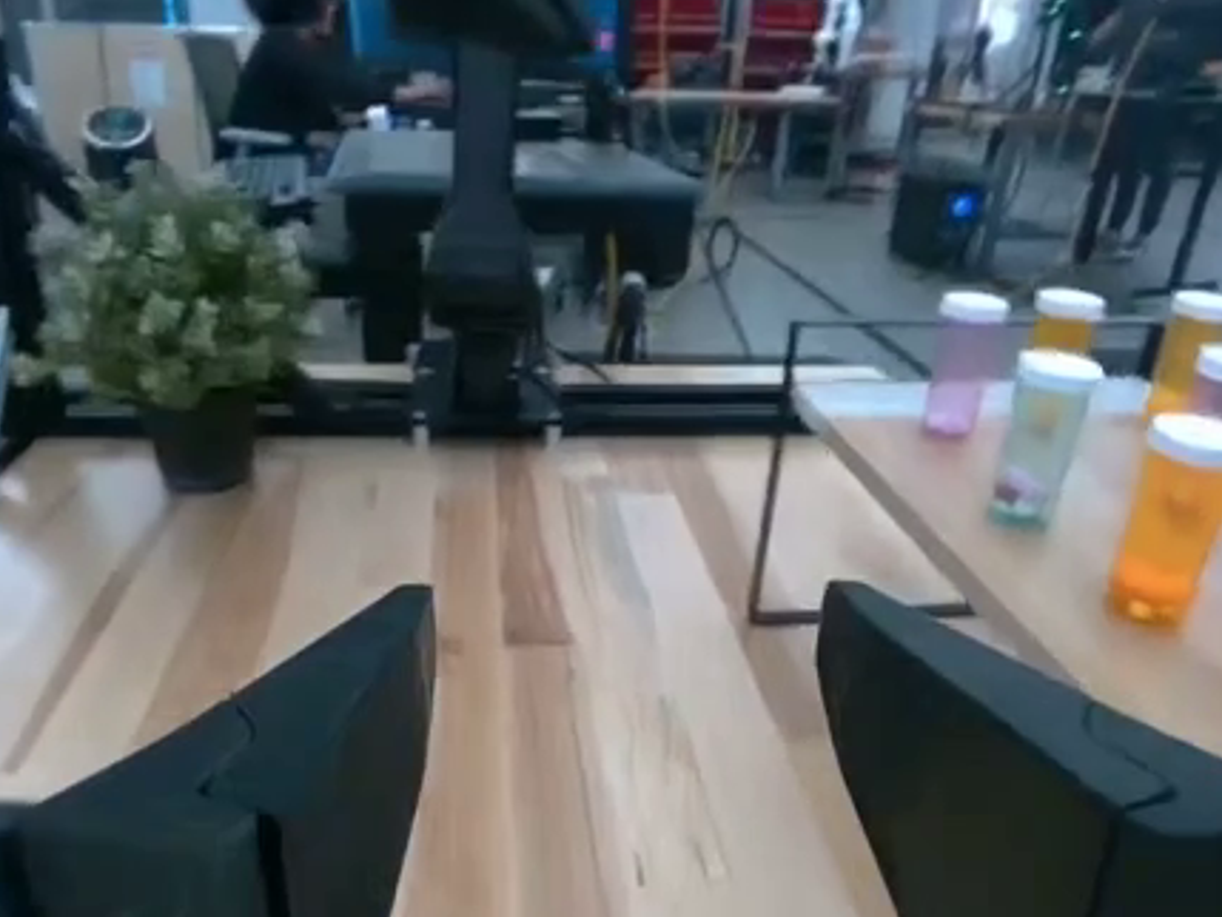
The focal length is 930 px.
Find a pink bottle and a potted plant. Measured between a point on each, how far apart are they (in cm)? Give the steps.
Pink bottle: pixel (972, 334), depth ≈ 40.0 cm
Potted plant: pixel (175, 280), depth ≈ 56.2 cm
Difference in the image plane ≈ 41.6 cm
Depth difference = 56.2 − 40.0 = 16.2 cm
Distance = √(difference in the image plane² + depth difference²) = √(41.6² + 16.2²) = 44.6 cm
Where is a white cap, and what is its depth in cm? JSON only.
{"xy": [1200, 442], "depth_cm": 26.7}
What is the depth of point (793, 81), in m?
4.529
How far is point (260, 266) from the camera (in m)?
0.597
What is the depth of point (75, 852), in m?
0.039
